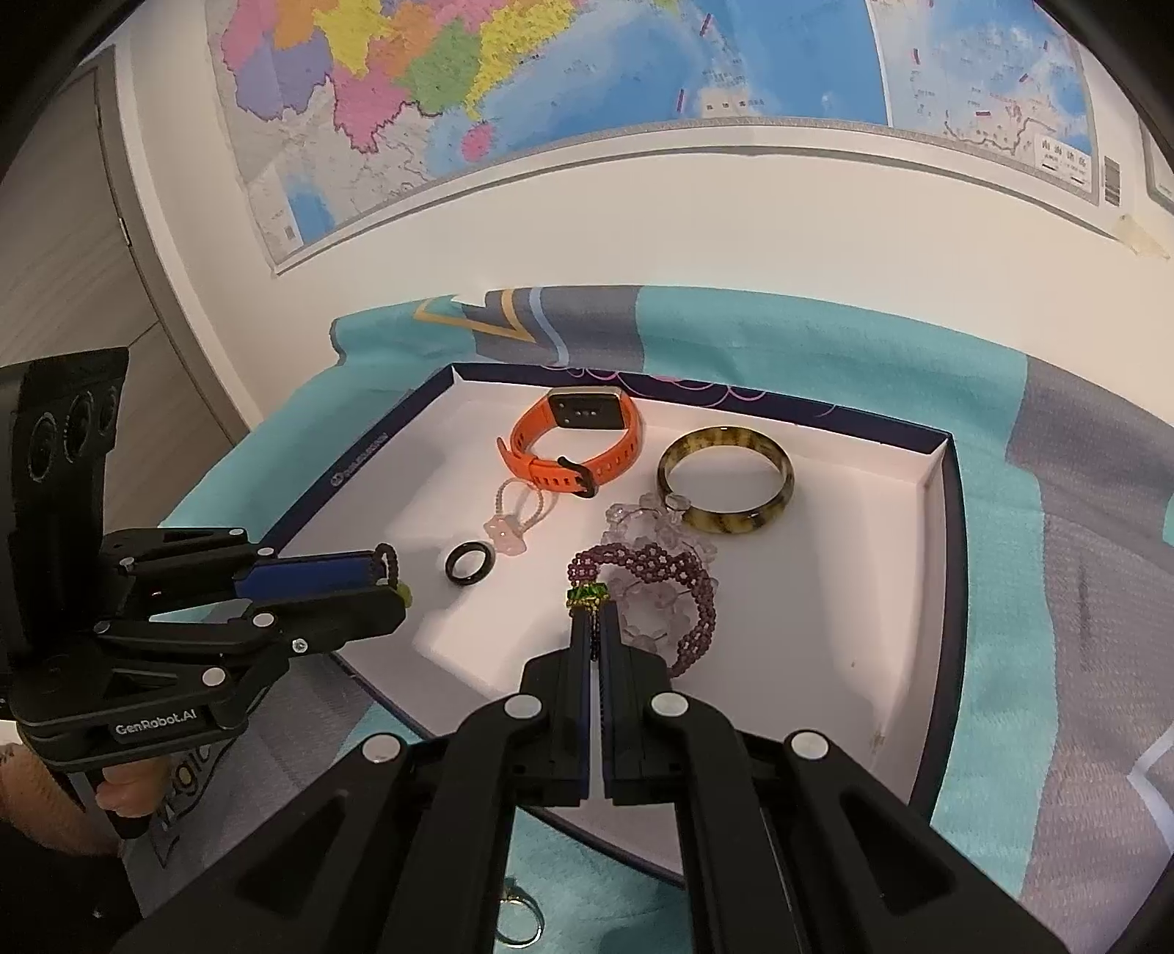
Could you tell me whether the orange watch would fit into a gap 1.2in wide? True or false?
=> False
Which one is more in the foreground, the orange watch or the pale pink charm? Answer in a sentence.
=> Of the orange watch and the pale pink charm, nearest the camera position is the pale pink charm.
